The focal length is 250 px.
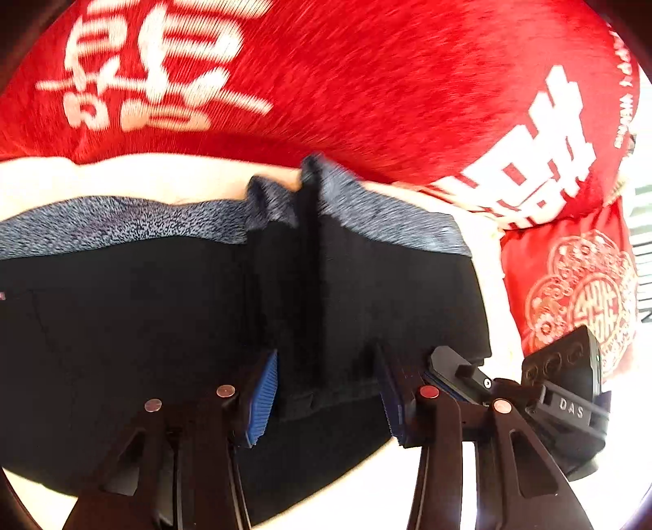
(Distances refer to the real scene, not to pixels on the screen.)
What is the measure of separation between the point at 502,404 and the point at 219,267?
148mm

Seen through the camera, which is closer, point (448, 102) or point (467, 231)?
point (448, 102)

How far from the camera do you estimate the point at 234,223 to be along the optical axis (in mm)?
139

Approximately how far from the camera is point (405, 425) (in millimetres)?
68

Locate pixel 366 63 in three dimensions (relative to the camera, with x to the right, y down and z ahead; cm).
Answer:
(2.5, -13.4, 11.3)

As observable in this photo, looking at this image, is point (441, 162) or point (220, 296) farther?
point (441, 162)

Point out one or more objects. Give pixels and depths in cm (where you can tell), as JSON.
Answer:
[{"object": "pants", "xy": [163, 326]}, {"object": "red pillows", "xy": [367, 82], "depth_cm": 12.8}]

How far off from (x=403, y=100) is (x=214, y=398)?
0.21m

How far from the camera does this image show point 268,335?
0.399ft

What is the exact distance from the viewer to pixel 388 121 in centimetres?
16.6

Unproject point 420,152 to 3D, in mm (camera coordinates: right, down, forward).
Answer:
(89, -120, 206)

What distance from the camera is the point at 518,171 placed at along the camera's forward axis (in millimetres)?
236

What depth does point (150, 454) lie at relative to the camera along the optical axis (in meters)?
0.04

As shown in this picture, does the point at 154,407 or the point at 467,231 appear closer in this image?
the point at 154,407

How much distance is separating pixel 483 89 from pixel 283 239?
19.7cm

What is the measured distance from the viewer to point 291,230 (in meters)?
0.14

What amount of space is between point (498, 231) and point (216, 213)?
1.624 feet

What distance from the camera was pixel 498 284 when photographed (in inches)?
14.75
